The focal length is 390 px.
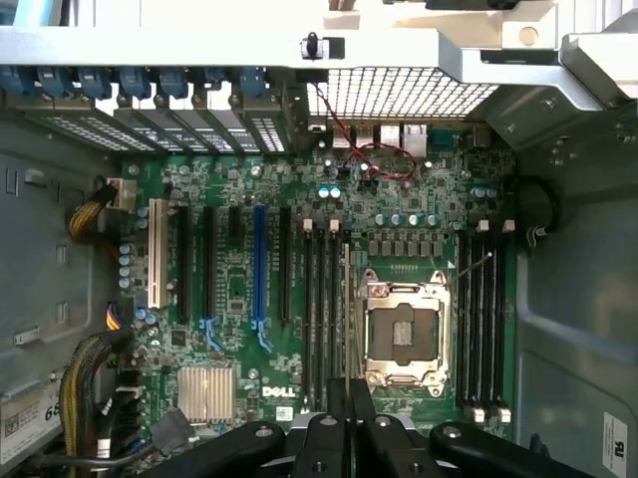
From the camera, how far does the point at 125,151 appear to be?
0.312 metres

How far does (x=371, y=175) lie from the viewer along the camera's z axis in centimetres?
31.8

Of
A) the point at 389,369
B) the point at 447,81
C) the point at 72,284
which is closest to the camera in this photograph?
the point at 447,81

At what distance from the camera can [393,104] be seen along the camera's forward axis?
256mm

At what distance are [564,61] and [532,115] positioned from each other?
43 millimetres

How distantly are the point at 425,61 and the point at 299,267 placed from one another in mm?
191

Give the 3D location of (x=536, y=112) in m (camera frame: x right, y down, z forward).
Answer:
(0.120, -0.073, 0.214)

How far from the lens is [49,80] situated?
0.196m

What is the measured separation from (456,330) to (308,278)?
0.127 m

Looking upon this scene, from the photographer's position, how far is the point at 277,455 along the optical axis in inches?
3.85

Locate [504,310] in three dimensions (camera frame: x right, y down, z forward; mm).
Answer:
(151, 54, 315)

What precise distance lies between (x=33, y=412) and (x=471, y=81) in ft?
1.023

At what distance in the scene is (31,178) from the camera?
0.757 feet

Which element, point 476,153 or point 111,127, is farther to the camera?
point 476,153

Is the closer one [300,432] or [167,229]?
[300,432]

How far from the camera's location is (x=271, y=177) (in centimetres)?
32.1

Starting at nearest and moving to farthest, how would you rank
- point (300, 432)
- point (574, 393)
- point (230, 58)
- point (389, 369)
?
point (300, 432)
point (230, 58)
point (574, 393)
point (389, 369)

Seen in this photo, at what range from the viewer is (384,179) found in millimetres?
319

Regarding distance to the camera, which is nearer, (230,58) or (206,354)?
(230,58)

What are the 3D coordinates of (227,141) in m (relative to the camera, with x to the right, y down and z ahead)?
(-0.065, -0.073, 0.282)

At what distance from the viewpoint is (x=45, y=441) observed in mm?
251

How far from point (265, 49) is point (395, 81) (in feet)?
0.219

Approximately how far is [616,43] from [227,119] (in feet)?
0.637
